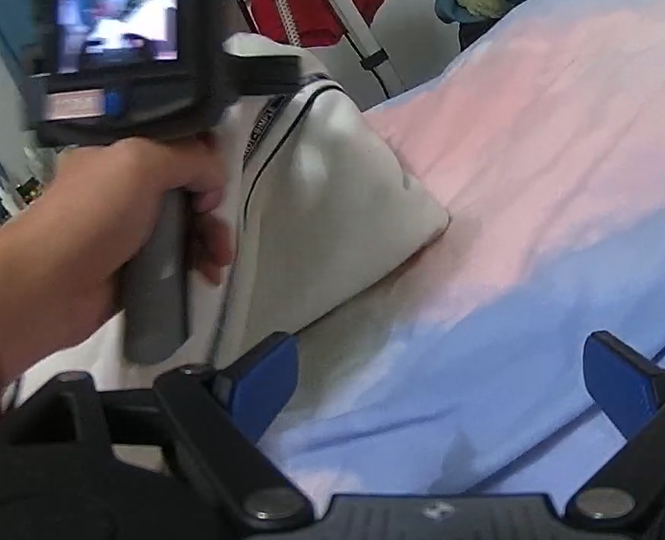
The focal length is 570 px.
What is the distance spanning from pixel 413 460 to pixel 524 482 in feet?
0.187

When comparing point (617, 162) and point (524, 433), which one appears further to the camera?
point (617, 162)

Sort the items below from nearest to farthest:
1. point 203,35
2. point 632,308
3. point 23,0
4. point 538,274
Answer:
point 203,35 → point 632,308 → point 538,274 → point 23,0

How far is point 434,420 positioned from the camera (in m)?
0.259

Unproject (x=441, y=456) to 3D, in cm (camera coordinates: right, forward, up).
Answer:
(4.5, 23.7, -8.3)

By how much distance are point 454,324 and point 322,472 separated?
0.109 m

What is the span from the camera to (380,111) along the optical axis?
2.051ft

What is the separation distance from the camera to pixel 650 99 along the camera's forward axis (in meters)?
0.336

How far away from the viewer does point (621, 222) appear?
279 mm

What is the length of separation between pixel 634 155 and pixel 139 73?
28.6cm

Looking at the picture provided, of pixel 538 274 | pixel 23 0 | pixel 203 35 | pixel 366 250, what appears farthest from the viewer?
pixel 23 0

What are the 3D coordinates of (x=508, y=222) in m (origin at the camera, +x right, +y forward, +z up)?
(0.112, 0.349, 0.030)

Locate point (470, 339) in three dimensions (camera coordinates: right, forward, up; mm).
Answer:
(70, 287, -37)

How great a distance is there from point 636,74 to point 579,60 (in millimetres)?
70

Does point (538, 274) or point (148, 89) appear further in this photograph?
point (538, 274)

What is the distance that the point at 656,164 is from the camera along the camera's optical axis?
29.3 centimetres

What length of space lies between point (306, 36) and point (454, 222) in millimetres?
1148

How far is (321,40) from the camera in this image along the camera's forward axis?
139.1 centimetres

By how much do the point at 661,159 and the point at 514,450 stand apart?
204 millimetres

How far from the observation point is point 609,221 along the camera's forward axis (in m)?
0.287

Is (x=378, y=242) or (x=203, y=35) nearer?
(x=203, y=35)

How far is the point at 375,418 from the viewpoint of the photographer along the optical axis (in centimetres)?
27.9

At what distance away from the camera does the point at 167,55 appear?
7.48 inches
